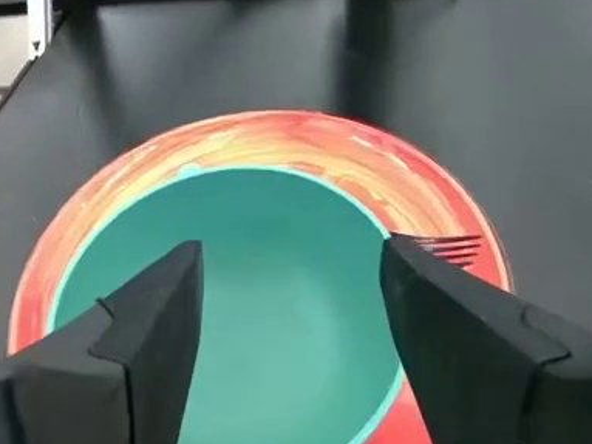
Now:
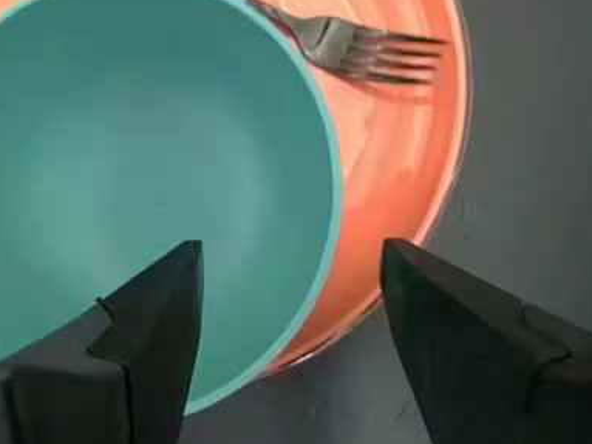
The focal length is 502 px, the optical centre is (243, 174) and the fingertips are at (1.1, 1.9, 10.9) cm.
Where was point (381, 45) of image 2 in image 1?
[436, 248]
